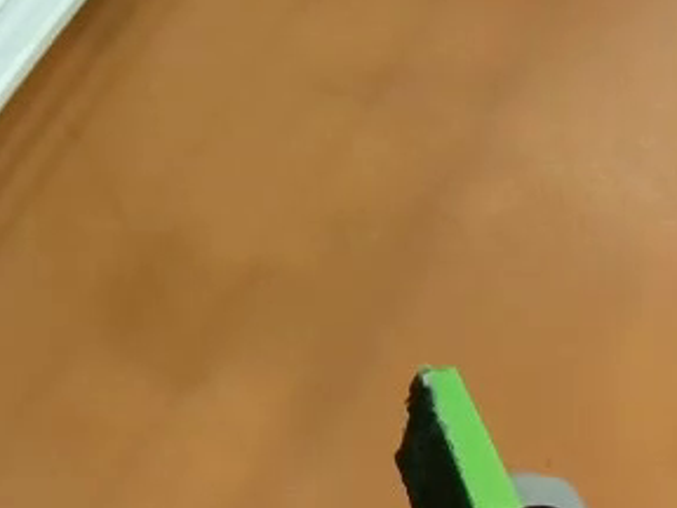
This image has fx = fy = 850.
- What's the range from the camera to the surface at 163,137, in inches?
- Somewhere near 11.8 inches.
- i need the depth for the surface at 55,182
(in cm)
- The surface at 55,182 sits about 28.6 centimeters away.
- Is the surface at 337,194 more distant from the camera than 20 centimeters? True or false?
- True.
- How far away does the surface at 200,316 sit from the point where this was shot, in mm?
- Depth: 302 millimeters.
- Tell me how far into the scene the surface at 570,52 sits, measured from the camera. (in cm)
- Estimated at 35.5 centimeters.
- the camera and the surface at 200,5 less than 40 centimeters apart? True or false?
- True.
